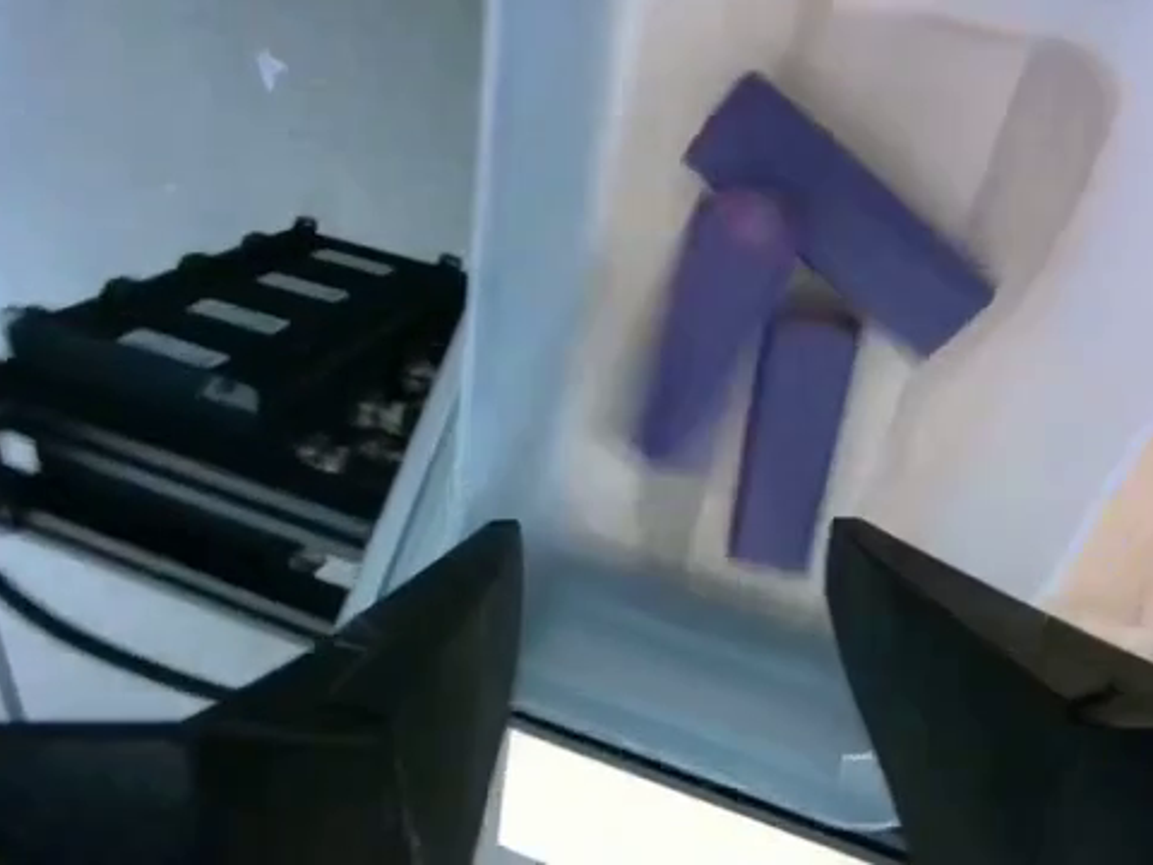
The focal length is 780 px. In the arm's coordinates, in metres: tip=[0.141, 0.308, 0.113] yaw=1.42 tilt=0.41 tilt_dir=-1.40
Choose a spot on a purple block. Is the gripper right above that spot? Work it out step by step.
Purple block: pixel (762, 147)
Going straight down, the gripper lands at: (819, 323)
Gap right in the image: about -0.017 m
Gap up in the image: about 0.041 m
Image right, in the arm's axes = (cos(yaw), sin(yaw)) = (cos(1.42), sin(1.42)) = (0.150, 0.989)
Image up, in the arm's axes = (-sin(yaw), cos(yaw)) = (-0.989, 0.150)
Move = gap right * image right + gap up * image up = -0.017 * (0.150, 0.989) + 0.041 * (-0.989, 0.150) = (-0.043, -0.011) m
New position = tip + move = (0.141, 0.308) + (-0.043, -0.011) = (0.098, 0.297) m
Distance to move = sqrt((-0.043)^2 + (-0.011)^2) = 0.044 m
Lined up (within 0.02 m)? 0.044 >= 0.02, so no
